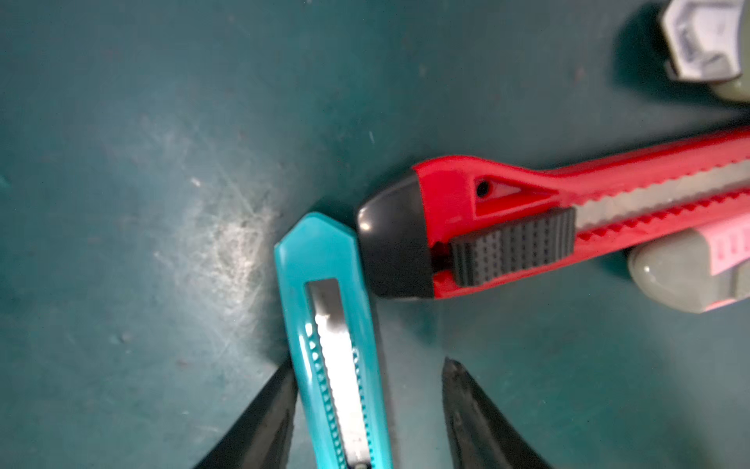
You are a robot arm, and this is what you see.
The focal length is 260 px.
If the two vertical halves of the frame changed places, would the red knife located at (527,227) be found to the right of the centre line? No.
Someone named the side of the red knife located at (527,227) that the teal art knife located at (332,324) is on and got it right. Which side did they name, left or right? Left.
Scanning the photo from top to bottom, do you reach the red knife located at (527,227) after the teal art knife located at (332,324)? No.
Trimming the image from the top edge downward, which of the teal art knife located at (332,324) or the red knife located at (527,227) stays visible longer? The teal art knife.
